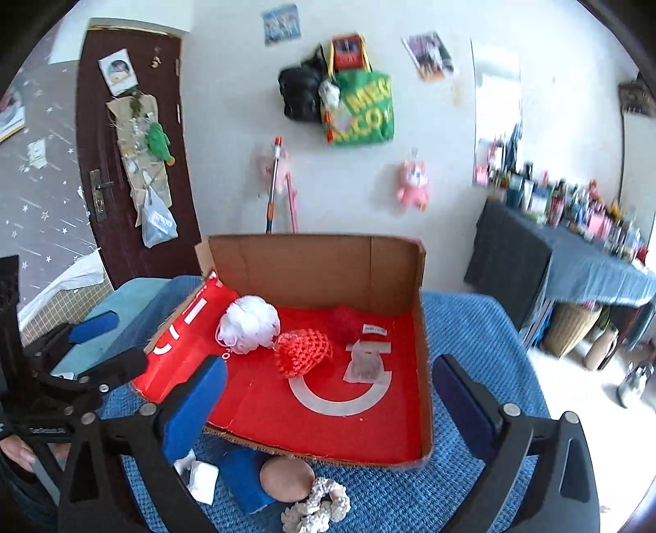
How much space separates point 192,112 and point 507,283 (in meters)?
1.97

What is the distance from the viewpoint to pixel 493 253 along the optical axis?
40.68 inches

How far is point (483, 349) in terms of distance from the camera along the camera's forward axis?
1.079ft

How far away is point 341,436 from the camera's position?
0.24 metres

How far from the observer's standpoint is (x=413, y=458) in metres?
0.20

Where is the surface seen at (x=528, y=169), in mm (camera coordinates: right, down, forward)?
(1104, -639, 950)

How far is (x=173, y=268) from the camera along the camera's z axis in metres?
1.37

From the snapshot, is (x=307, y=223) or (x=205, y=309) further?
(x=307, y=223)

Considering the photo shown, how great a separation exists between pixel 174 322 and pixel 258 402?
0.18 m

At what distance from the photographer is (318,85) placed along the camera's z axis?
2.814 ft

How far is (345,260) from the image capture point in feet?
1.23

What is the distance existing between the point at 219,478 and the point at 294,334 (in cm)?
20.3

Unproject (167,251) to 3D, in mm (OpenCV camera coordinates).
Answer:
(-993, -203, 1306)

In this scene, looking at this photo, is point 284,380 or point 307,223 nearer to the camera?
point 284,380

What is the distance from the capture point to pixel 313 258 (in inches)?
15.13

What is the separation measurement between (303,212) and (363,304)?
1.10 meters

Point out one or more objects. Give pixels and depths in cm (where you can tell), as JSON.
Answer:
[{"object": "cardboard box", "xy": [312, 263], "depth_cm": 38.9}, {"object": "white knotted rope", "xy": [318, 509]}, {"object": "clear packet", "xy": [365, 367]}, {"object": "white puff", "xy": [248, 324], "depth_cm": 32.9}, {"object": "blue bedspread", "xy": [472, 328], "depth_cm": 36.9}, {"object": "cluttered table", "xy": [595, 254]}]

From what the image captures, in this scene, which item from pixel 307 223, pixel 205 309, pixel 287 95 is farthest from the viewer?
pixel 307 223
